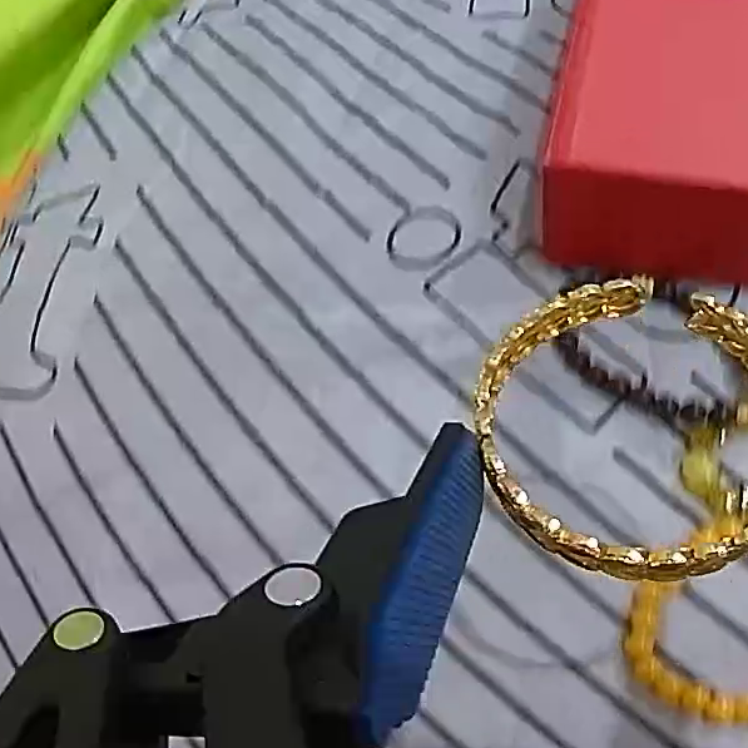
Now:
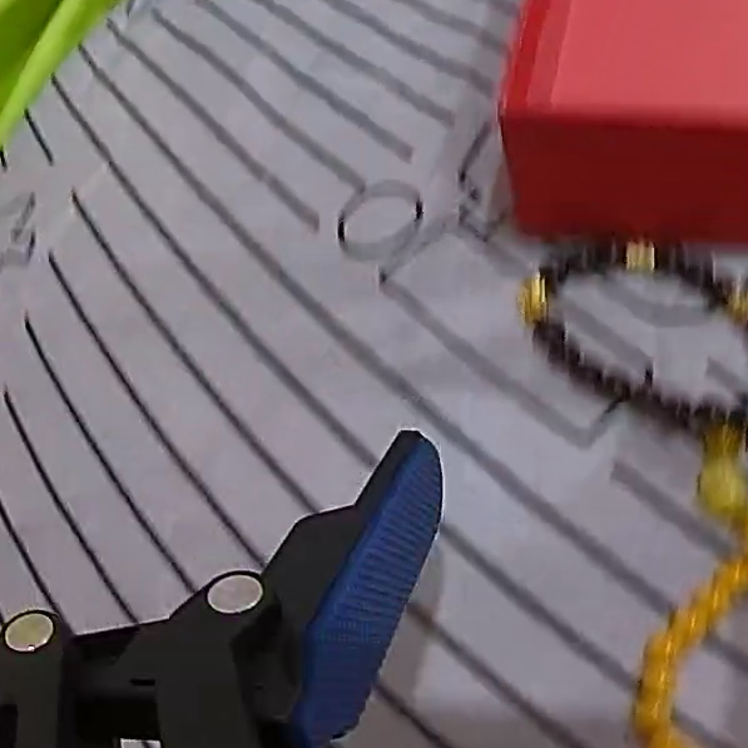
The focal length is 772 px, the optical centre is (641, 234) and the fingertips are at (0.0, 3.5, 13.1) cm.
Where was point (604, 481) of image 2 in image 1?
[606, 461]
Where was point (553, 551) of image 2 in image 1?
[563, 513]
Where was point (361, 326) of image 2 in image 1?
[406, 324]
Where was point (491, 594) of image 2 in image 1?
[513, 545]
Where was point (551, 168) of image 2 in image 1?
[575, 211]
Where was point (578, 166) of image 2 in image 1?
[597, 210]
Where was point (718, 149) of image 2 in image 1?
[711, 207]
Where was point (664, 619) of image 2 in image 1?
[649, 572]
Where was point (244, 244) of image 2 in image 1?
[302, 248]
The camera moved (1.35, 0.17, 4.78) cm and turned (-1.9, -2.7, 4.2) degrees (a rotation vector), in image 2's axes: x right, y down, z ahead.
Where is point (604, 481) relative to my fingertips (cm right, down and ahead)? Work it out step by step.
Match in image 1: (606, 461)
Lens distortion: small
Corrected for the turn = (606, 461) rotated by (1.9, 2.7, -4.2) degrees = (658, 434)
Shift in x = 658 − 604 = 54 px
Pixels from centre = 658 − 641 = 17 px
Depth = (focal length × move right − pixels from centre × move ahead) ÷ shift = (772 × 1.35 − 17 × 4.78) ÷ 54 = (1042.2 − 81.26) ÷ 54 = 960.94 ÷ 54 = 17.8 cm
Right of the camera ≈ -0.9 cm
Down from the camera ≈ 5.9 cm
From the fingertips = (right, down, depth) − fingertips = (-0.9, 5.9, 17.8) − (0.0, 3.5, 13.1) = (-0.9, 2.4, 4.7) cm
Between the fingers? no
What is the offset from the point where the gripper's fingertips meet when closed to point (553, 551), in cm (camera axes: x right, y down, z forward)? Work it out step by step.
Match in image 1: (563, 513)
Lens distortion: large, but it mostly cancels out here
Corrected for the turn = (563, 513) rotated by (1.9, 2.7, -4.2) degrees = (620, 487)
Shift in x = 620 − 553 = 67 px
Pixels from centre = 620 − 641 = -21 px
Depth = (focal length × move right − pixels from centre × move ahead) ÷ shift = (772 × 1.35 − (-21) × 4.78) ÷ 67 = (1042.2 − (-100.38)) ÷ 67 = 1142.58 ÷ 67 = 17.1 cm
Right of the camera ≈ -2.1 cm
Down from the camera ≈ 7.5 cm
From the fingertips = (right, down, depth) − fingertips = (-2.1, 7.5, 17.1) − (0.0, 3.5, 13.1) = (-2.1, 4.0, 4.0) cm
Between the fingers? no
